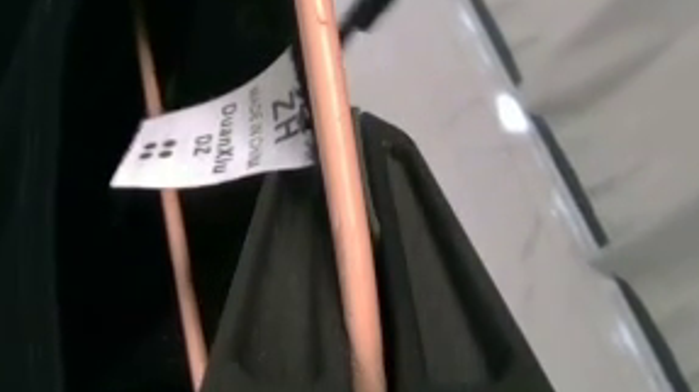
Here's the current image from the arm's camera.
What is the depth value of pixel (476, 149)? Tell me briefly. Judging by eye, pixel (476, 149) is 1.67 m from the camera.
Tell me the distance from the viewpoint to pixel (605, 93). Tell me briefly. The camera is separated from pixel (605, 93) by 1.65 m.
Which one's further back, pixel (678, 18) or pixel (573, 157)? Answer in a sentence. Checking pixel (678, 18) against pixel (573, 157), the farther from the camera turns out to be pixel (573, 157).
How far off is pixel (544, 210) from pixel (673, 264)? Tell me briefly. The 3D distance between pixel (673, 264) and pixel (544, 210) comes to 0.26 m.
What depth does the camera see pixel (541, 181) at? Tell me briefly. From the lens, pixel (541, 181) is about 1.71 m away.
